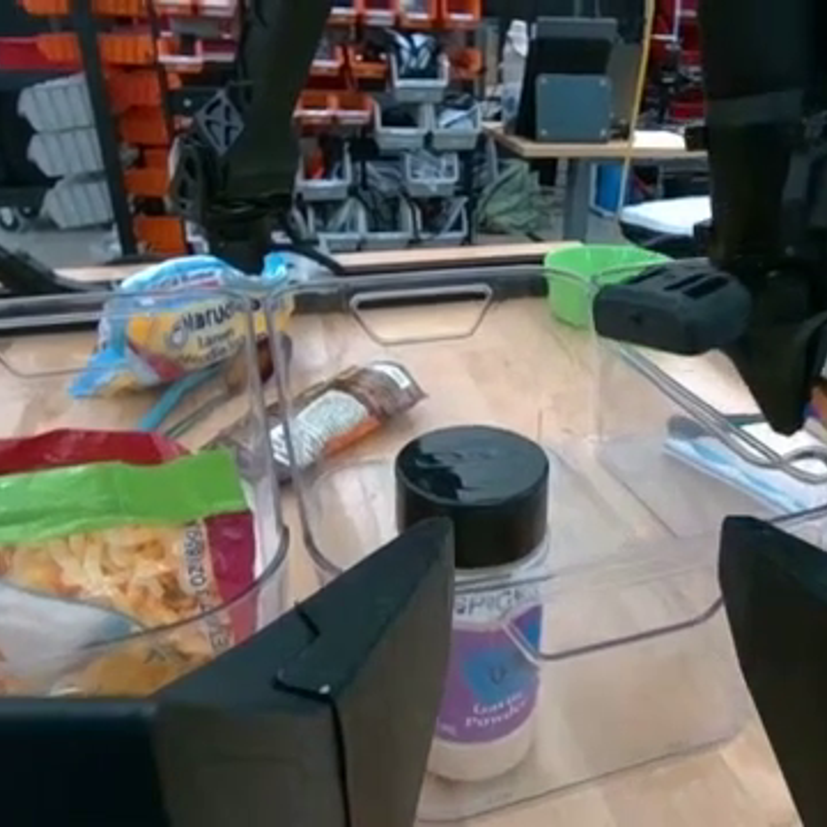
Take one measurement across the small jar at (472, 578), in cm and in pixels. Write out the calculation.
Physical size ≈ 11.6 cm
Endpoints: (472, 426), (472, 779)
Apparent size = 779 - 426 = 353 px
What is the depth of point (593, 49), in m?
2.17
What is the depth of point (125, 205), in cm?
245.3
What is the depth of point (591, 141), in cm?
226.6
